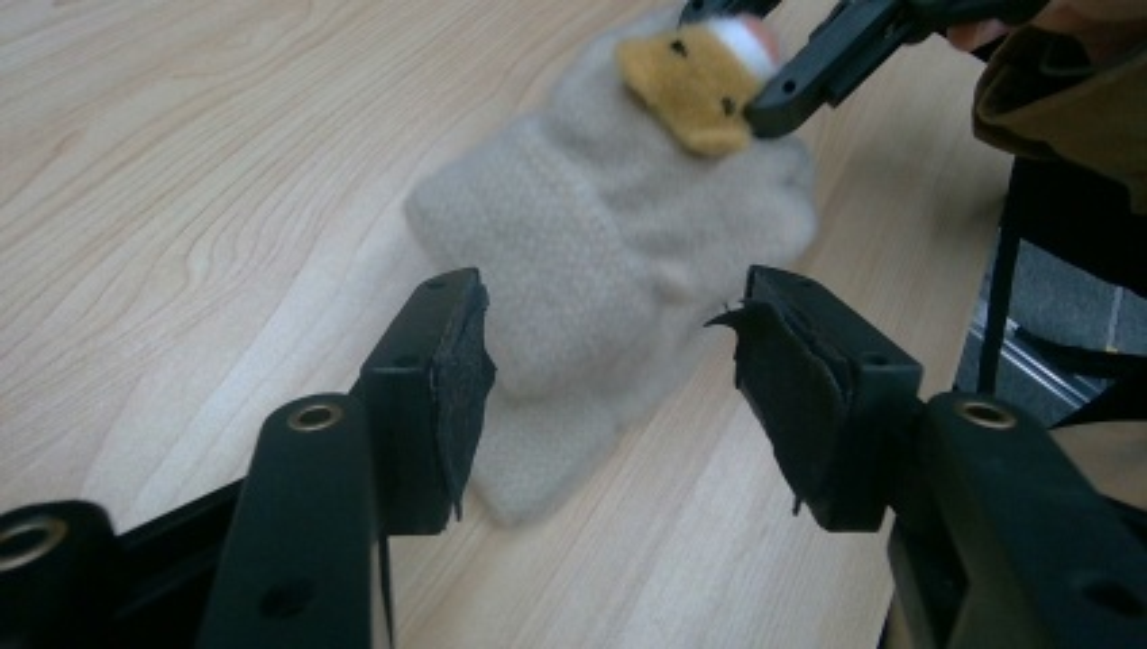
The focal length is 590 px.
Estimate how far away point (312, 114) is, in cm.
25.1
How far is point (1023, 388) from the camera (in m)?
1.033
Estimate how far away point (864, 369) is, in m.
0.074
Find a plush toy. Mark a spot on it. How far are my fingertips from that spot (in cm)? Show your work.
Where the fingertips would meet: pixel (626, 358), depth ≈ 11.2 cm
Plush toy: pixel (699, 68), depth ≈ 13.7 cm
Forward = object depth − fingertip depth = 13.7 − 11.2 = 2.5 cm
Right of the fingertips ≈ 1.9 cm
Down from the fingertips ≈ -6.6 cm
Distance = √(forward² + right² + down²) = √(2.5² + 1.9² + (-6.6)²) = 7.3 cm
